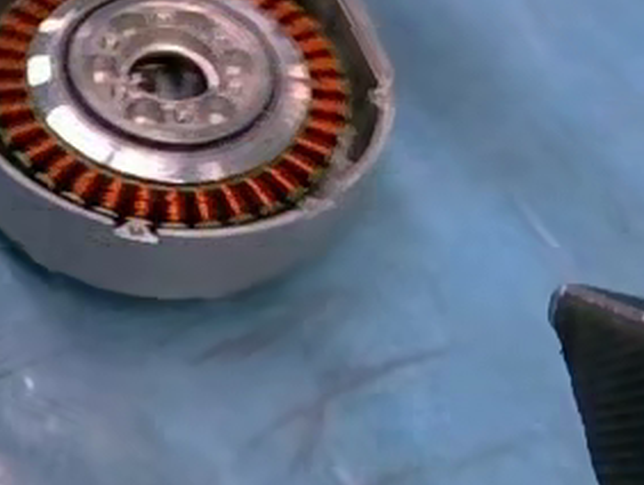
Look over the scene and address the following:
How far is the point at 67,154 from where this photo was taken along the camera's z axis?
0.560 feet

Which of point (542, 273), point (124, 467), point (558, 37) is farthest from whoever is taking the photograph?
point (558, 37)

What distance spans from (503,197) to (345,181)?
57mm

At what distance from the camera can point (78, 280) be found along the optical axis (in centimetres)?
17.9

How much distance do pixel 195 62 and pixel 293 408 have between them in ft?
0.244

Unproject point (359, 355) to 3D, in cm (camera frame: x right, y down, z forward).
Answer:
(0.7, 2.4, 19.6)

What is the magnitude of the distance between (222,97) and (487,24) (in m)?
0.103

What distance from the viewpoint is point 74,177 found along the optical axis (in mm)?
170

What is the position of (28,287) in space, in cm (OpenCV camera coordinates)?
(-6.2, 1.0, 18.7)

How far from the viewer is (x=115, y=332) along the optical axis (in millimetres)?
186

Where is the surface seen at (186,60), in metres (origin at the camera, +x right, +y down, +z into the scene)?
(-0.029, -0.038, 0.189)

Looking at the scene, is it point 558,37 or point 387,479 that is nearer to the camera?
point 387,479

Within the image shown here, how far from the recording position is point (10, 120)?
0.174m

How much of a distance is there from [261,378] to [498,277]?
0.202 ft

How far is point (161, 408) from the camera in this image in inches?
7.08

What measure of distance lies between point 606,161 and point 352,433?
0.102 metres

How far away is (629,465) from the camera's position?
0.318ft

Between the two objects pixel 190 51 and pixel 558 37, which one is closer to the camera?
pixel 190 51

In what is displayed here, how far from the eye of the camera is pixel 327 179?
7.35 inches

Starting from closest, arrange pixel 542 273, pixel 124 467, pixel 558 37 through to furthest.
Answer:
1. pixel 124 467
2. pixel 542 273
3. pixel 558 37

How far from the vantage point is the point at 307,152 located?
18.5cm

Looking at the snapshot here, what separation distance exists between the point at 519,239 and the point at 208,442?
0.089 meters
